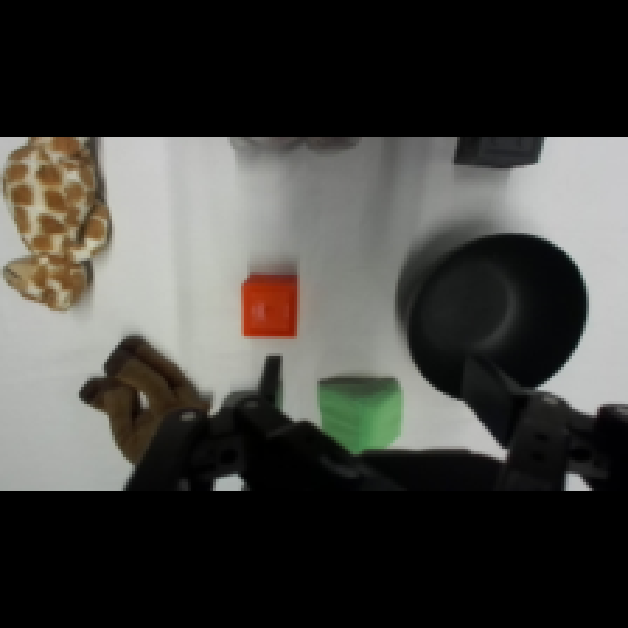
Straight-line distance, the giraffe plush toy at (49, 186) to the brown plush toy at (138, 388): 21.1 centimeters.
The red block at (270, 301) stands 5.1 centimeters high.
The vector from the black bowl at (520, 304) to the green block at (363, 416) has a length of 21.6 centimeters.
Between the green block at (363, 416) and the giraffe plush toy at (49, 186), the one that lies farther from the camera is the green block.
